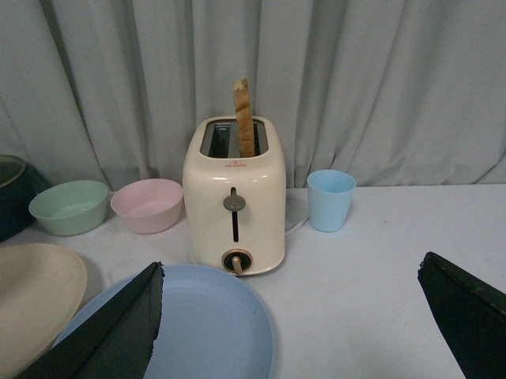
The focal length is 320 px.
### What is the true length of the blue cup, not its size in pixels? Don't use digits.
one hundred three millimetres

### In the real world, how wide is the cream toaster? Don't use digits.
one hundred twenty-two millimetres

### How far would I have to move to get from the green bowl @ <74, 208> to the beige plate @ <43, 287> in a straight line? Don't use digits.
one hundred eighty-nine millimetres

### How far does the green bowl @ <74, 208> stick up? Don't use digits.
forty-five millimetres

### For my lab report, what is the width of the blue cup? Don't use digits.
sixty-six millimetres

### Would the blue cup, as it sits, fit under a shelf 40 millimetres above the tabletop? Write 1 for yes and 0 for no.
0

